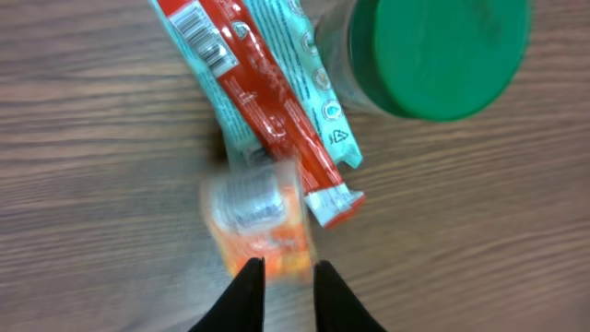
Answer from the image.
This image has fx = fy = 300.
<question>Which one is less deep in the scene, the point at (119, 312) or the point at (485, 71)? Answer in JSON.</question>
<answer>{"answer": "point at (485, 71)"}</answer>
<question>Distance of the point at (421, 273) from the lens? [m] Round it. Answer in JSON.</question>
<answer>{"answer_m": 0.24}</answer>
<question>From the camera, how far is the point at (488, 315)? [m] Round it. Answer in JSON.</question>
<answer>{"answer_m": 0.27}</answer>
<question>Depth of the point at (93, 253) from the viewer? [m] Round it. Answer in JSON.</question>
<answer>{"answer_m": 0.19}</answer>
